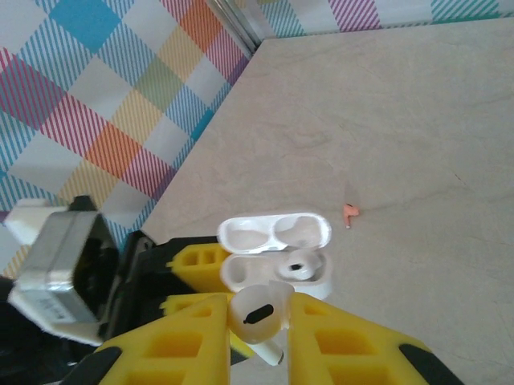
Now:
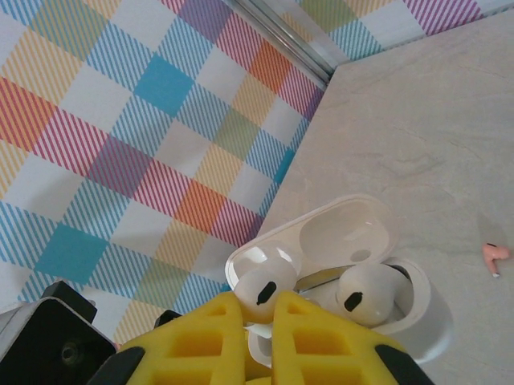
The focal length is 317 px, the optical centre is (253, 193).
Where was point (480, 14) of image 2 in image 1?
[379, 24]
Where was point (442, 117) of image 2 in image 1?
[337, 103]
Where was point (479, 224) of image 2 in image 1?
[345, 190]
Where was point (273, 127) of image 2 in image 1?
[196, 85]
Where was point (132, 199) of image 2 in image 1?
[38, 131]
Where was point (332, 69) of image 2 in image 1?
[259, 41]
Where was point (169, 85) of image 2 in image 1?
[93, 17]
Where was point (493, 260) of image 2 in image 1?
[348, 216]
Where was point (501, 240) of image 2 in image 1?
[356, 202]
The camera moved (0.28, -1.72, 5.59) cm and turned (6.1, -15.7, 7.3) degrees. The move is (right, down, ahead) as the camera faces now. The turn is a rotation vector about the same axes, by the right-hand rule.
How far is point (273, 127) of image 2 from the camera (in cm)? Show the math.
Same point in image 1: (196, 85)
Lens distortion: small
Without the rotation = (196, 85) rotated by (-6.1, 15.7, -7.3) degrees = (273, 125)
Parallax in y = 125 − 127 = -2 px, too small to triangulate
Depth by eye ≈ 72.6 cm
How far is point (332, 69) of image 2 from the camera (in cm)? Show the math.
Same point in image 1: (259, 41)
Lens distortion: small
Without the rotation = (259, 41) rotated by (-6.1, 15.7, -7.3) degrees = (329, 71)
Parallax in x = 329 − 332 = -3 px, too small to triangulate
Depth by eye ≈ 75.2 cm
